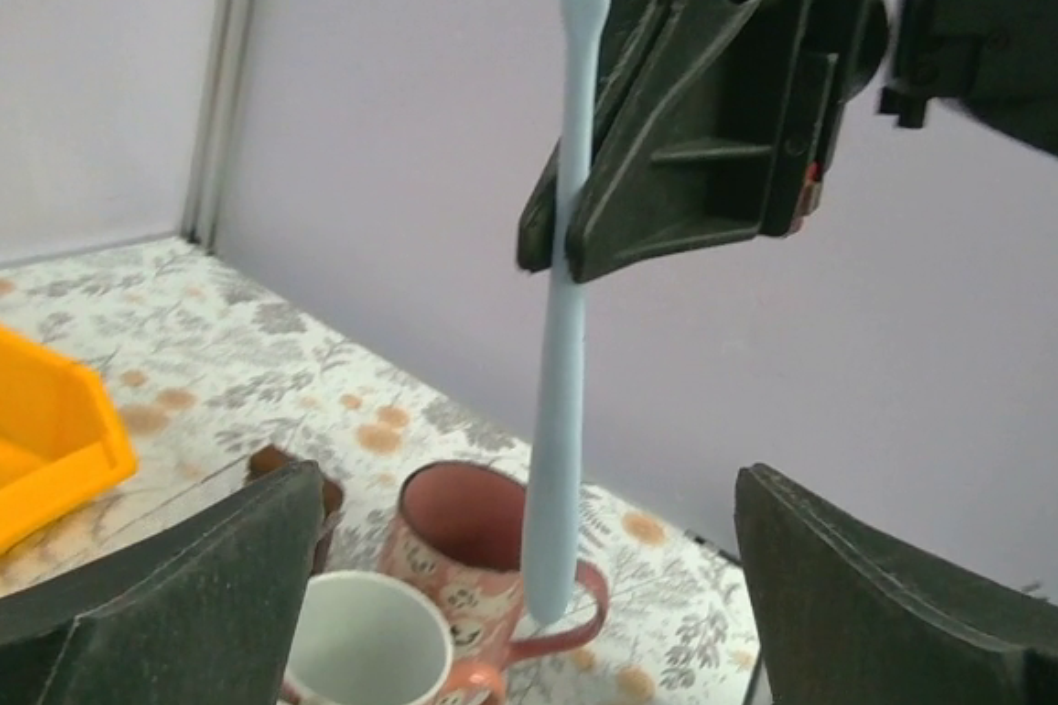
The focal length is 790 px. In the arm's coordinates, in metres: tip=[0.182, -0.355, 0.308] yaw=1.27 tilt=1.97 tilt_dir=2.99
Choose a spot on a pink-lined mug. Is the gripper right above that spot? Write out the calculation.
Pink-lined mug: at (454, 531)
Going straight down, the gripper lands: below the picture
Error right in the picture: about 0.020 m
Error up in the picture: about 0.247 m
Picture right, in the arm's axes = (cos(yaw), sin(yaw)) = (cos(1.27), sin(1.27)) = (0.296, 0.955)
Picture up, in the arm's axes = (-sin(yaw), cos(yaw)) = (-0.955, 0.296)
Move = error right * picture right + error up * picture up = 0.020 * (0.296, 0.955) + 0.247 * (-0.955, 0.296) = (-0.230, 0.092) m
New position = tip + move = (0.182, -0.355) + (-0.230, 0.092) = (-0.048, -0.263) m
Length of the move = sqrt((-0.230)^2 + 0.092^2) = 0.248 m
Lined up (within 0.02 m)? 0.248 >= 0.02, so no
